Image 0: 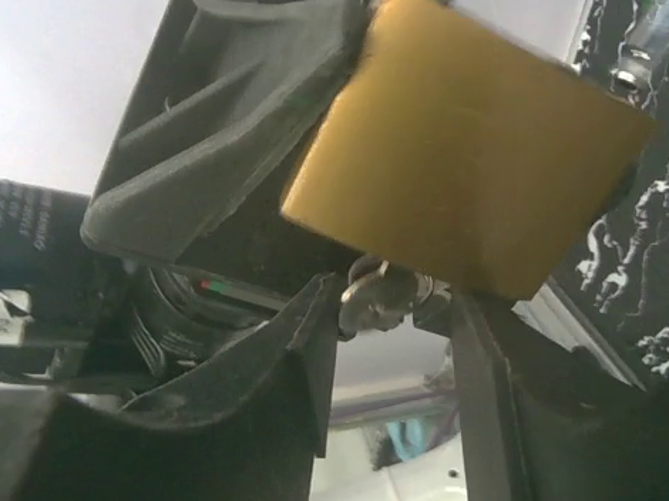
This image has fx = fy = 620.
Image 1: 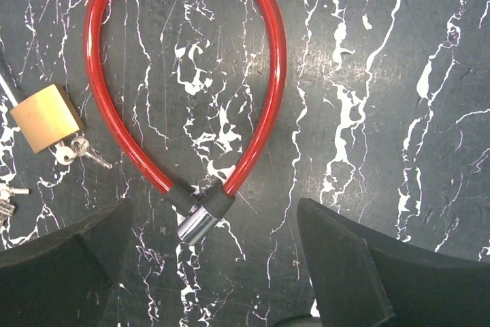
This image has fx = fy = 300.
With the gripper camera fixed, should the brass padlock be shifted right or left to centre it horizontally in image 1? Right
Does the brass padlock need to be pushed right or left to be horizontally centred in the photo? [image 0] Left
